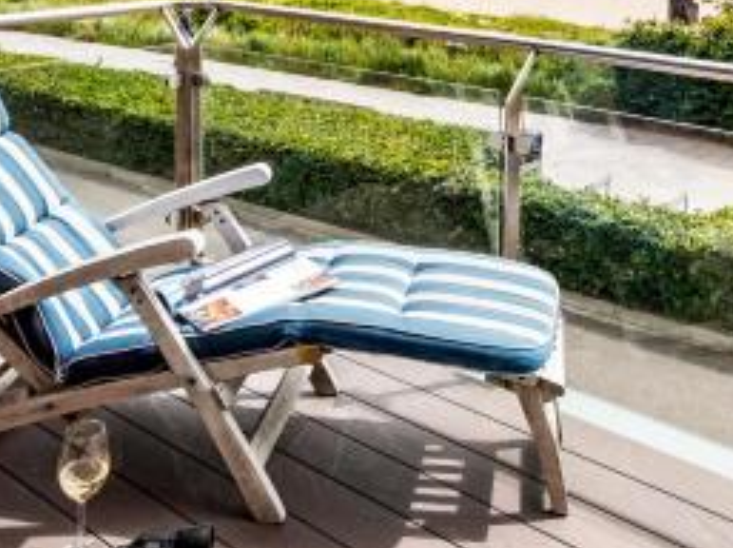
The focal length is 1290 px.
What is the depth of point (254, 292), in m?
3.018
